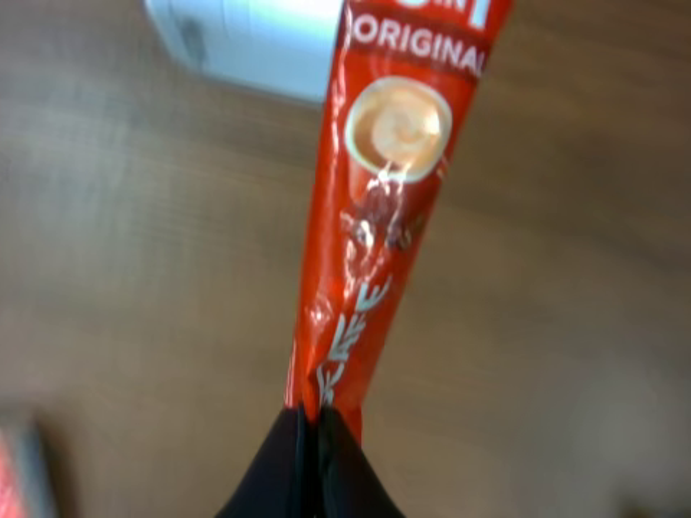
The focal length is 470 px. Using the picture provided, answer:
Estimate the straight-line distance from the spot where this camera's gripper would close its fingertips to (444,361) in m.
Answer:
0.154

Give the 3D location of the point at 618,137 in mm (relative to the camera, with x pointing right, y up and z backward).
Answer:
(133, 59, -237)

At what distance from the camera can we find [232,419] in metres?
0.237

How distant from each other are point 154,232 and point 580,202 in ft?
0.705

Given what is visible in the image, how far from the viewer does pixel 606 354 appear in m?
0.237

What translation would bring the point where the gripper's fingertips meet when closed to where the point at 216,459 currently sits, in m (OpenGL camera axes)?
(-0.060, -0.070, -0.143)

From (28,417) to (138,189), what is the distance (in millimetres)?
137

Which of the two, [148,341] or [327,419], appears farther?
[148,341]

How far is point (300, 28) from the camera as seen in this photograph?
18.0 cm

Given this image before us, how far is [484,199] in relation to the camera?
237 mm

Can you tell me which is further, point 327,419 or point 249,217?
point 249,217

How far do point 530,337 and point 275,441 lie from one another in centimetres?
19.1

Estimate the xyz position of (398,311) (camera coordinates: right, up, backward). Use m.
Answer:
(0.026, -0.026, -0.237)

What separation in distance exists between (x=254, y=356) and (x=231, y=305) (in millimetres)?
28

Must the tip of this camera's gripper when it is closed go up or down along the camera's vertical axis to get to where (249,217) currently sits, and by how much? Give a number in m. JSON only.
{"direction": "up", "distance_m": 0.056}

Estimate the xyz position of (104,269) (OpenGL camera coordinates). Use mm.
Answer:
(-127, -6, -236)

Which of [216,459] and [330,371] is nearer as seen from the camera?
[330,371]

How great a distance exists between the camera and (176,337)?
0.237 m

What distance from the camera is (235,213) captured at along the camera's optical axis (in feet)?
0.775

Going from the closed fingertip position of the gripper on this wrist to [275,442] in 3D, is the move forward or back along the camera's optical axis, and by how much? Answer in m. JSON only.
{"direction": "back", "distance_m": 0.019}

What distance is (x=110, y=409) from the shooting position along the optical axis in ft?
0.778

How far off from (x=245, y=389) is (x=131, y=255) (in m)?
0.092

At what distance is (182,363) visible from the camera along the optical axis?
237 millimetres

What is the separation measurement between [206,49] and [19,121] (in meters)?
0.117

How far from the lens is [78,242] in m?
0.236
